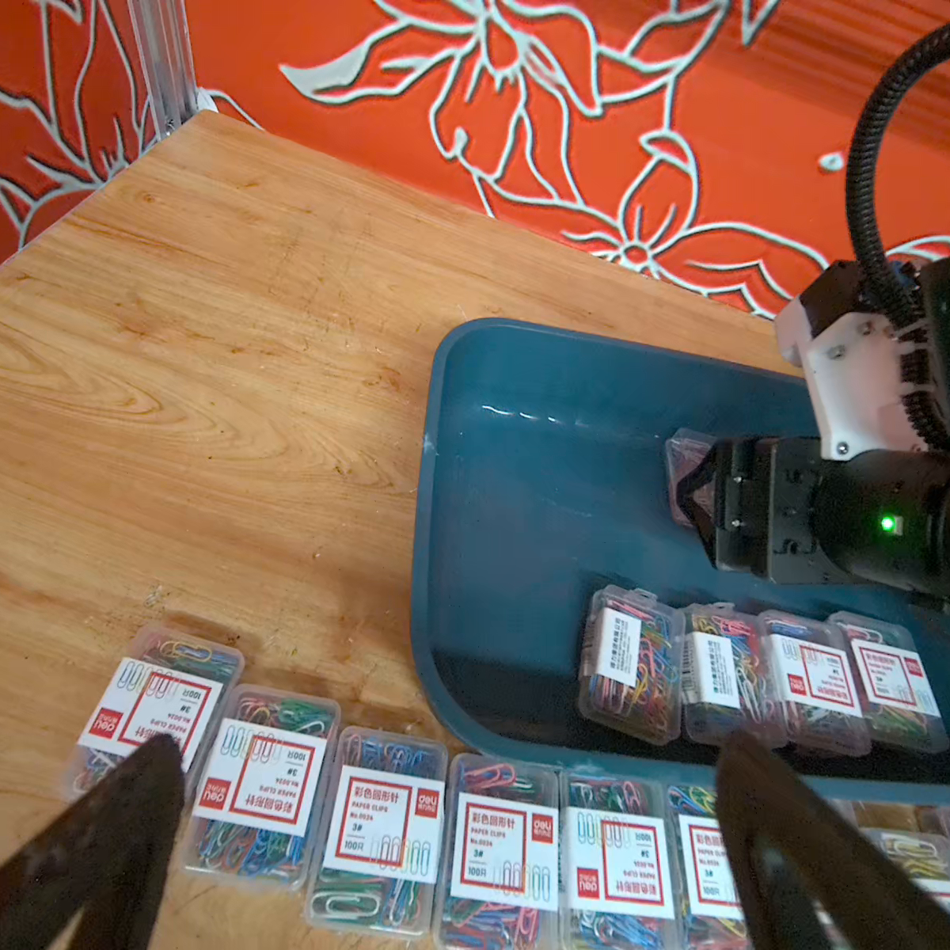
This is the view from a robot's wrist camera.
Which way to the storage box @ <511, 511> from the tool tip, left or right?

right

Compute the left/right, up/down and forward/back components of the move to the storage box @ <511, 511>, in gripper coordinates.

4.2 cm to the right / 10.2 cm down / 24.1 cm forward

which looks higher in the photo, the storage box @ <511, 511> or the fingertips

the storage box @ <511, 511>

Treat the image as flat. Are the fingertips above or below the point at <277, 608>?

below

